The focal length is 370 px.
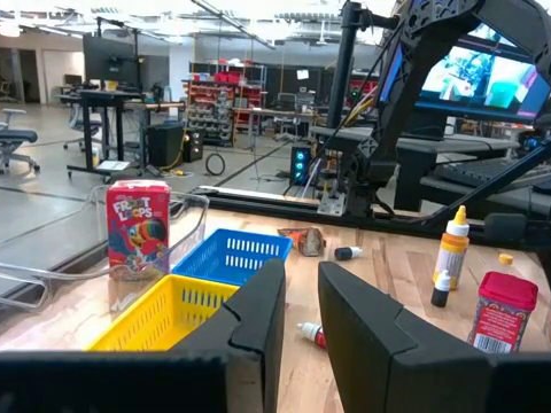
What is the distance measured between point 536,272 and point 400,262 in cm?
23.7

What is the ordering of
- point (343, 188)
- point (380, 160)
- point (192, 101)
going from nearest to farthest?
point (380, 160), point (343, 188), point (192, 101)

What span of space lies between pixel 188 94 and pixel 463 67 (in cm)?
340.2

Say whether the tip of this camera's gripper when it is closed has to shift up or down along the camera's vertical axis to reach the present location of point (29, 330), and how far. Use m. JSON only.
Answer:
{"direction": "down", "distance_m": 0.104}

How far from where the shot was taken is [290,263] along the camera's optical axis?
23.59 inches

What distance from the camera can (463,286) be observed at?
1.901ft

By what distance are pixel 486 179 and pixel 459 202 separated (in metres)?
0.184

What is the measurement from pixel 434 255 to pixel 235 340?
2.245 feet

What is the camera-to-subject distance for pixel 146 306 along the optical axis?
355 millimetres

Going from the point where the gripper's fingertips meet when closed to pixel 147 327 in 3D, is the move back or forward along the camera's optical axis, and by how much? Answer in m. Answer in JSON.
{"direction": "forward", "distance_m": 0.248}

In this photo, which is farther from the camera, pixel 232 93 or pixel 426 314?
pixel 232 93

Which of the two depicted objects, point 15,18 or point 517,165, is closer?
point 517,165

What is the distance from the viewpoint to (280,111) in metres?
4.070

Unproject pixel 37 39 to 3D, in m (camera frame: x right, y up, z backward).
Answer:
(-2.750, 1.927, -4.210)

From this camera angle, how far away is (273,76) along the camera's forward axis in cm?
408.6

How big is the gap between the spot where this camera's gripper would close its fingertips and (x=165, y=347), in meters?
0.325

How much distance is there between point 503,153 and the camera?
1.267m

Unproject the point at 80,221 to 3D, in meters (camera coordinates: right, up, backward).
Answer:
(-0.272, -0.022, -0.512)

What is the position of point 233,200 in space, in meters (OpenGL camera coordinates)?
(-0.096, 0.014, -0.849)

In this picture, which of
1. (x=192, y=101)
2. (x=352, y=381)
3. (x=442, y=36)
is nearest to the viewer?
(x=352, y=381)

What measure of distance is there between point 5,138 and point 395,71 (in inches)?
160.90

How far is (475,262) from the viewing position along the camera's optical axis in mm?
662

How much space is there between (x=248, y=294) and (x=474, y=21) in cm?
58.6

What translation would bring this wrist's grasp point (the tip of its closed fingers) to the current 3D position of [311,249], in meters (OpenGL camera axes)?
(0.053, -0.053, -0.526)

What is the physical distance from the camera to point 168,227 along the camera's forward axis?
18.87 inches

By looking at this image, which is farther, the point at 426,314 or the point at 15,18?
the point at 15,18

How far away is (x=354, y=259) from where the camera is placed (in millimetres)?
638
